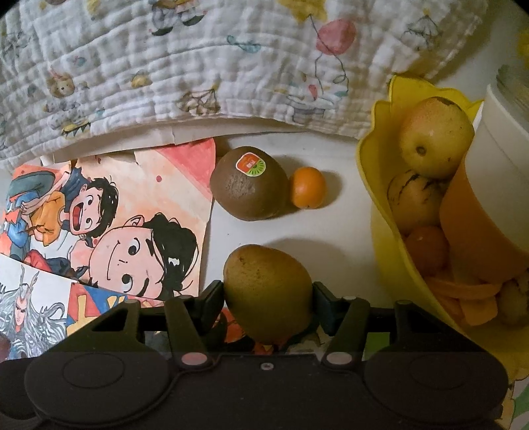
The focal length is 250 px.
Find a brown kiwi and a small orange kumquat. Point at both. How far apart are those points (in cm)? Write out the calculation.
Brown kiwi: at (248, 183), depth ≈ 17.6 cm
Small orange kumquat: at (307, 188), depth ≈ 19.1 cm
Difference in the image plane ≈ 4.5 cm
Depth difference = 19.1 − 17.6 = 1.5 cm
Distance = √(difference in the image plane² + depth difference²) = √(4.5² + 1.5²) = 4.7 cm
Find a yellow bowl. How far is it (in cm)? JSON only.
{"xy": [380, 198], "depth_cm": 9.7}
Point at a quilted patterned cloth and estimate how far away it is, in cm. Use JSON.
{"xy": [198, 66], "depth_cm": 13.3}
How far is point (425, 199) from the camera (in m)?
0.14
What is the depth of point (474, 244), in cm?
9.8
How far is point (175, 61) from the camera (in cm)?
12.8
